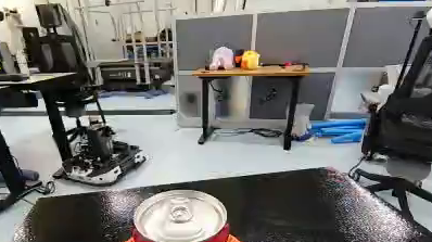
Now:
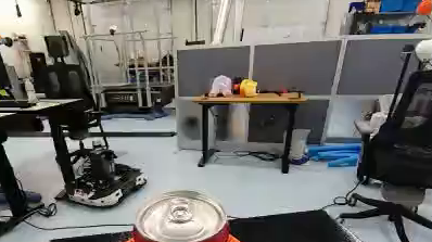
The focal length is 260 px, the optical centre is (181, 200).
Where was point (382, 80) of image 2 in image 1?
[390, 52]
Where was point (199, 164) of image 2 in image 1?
[199, 141]
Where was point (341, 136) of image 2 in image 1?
[345, 111]
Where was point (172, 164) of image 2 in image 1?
[171, 142]
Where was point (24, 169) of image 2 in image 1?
[20, 148]
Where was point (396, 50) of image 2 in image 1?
[407, 17]
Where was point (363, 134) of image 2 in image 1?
[369, 105]
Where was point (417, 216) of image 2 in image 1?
[421, 191]
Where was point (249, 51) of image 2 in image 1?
[251, 20]
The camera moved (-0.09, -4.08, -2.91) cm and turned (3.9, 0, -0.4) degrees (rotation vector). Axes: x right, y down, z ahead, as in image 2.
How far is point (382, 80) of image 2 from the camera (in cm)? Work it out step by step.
Match in image 1: (390, 52)
Lens distortion: small
Without the rotation = (390, 52) rotated by (-3.9, 0, 0.4) degrees = (384, 76)
Disparity in y = 76 - 80 = -4 px, too small to triangulate
Depth ~ 254.3 cm
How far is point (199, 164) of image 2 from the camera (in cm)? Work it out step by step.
Match in image 1: (199, 141)
Lens distortion: small
Without the rotation = (199, 141) rotated by (-3.9, 0, 0.4) degrees = (199, 159)
Disparity in y = 159 - 164 = -5 px, too small to triangulate
Depth ~ 286.4 cm
